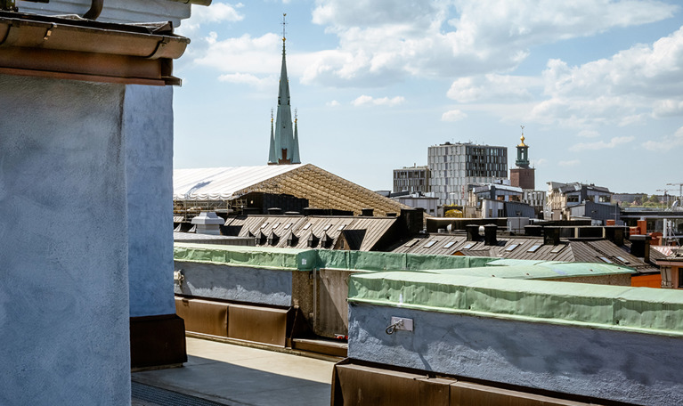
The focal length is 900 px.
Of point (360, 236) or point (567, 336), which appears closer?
point (567, 336)

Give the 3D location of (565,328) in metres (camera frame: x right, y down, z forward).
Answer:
(2.21, 1.25, 8.88)

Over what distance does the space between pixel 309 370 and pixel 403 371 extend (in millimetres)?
3301

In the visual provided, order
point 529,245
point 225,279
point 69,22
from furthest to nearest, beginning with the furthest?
point 529,245, point 225,279, point 69,22

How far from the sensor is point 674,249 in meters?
63.4

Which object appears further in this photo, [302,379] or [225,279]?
[225,279]

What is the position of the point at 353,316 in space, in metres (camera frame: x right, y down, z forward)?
(0.15, 1.36, 10.74)

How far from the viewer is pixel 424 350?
10078 millimetres

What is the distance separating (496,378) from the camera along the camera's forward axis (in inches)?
372

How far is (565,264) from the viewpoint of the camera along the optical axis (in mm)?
12578

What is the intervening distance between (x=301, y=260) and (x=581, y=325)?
636cm

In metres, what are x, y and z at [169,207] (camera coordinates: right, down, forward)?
(-2.80, 0.07, 14.65)

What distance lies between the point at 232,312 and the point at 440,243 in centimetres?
4138

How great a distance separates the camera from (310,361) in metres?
14.0

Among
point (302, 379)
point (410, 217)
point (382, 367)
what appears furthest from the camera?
point (410, 217)

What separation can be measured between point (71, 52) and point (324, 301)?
8842 mm

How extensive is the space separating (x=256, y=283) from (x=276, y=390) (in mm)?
3349

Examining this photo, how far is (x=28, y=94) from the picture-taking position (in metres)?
6.17

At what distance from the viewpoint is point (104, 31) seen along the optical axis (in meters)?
6.01

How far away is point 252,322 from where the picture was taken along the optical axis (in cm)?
1523

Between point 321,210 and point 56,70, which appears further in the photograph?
point 321,210

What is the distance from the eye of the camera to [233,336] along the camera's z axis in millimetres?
15547

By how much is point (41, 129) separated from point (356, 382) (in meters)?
5.43
